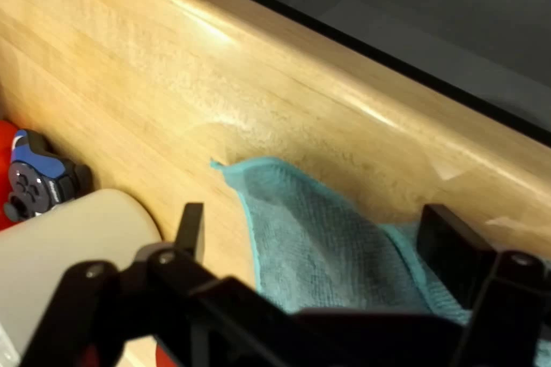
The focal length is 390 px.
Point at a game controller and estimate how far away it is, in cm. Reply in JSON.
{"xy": [48, 180], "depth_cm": 29.9}
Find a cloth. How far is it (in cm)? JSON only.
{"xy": [334, 260], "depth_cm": 17.0}
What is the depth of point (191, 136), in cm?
23.3
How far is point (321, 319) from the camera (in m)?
0.091
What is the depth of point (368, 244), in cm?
16.5
